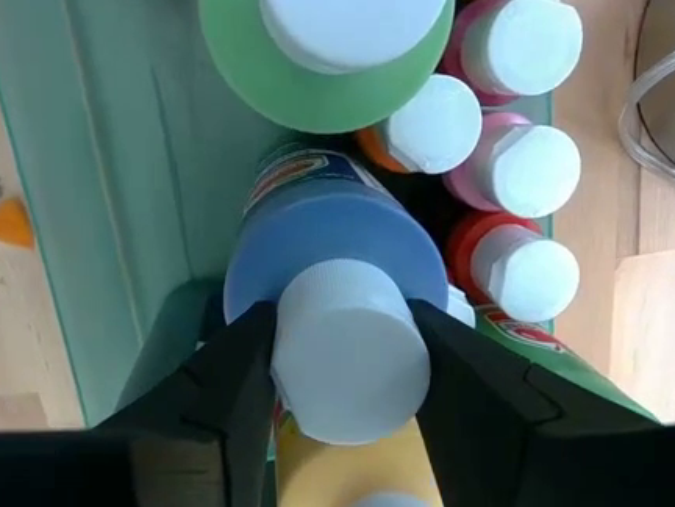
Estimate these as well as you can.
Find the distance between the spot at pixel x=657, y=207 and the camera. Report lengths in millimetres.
Approx. 273 millimetres.

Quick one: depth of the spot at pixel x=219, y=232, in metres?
Approx. 0.242 metres.

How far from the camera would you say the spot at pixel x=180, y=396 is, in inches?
Approx. 2.5 inches.

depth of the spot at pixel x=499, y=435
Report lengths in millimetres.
Approx. 68 millimetres.

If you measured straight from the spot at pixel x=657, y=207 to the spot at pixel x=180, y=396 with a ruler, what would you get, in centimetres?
Approx. 28.3 centimetres.

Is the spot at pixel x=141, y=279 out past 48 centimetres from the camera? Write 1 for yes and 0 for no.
0

